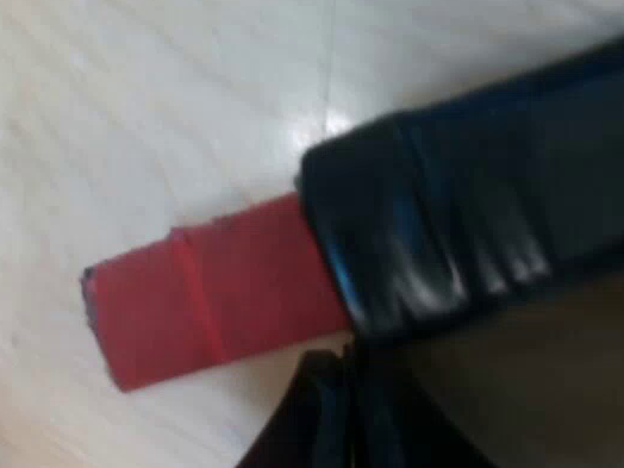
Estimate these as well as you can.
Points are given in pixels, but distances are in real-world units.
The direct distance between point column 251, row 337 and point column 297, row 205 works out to 0.020 metres.
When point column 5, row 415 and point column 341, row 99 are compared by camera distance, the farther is point column 5, row 415.
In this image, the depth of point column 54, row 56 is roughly 0.145 metres.
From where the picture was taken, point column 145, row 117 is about 0.136 metres away.
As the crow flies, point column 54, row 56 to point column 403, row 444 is 0.109 metres.
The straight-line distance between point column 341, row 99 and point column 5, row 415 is 0.130 metres.
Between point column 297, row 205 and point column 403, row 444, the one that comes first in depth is point column 403, row 444.
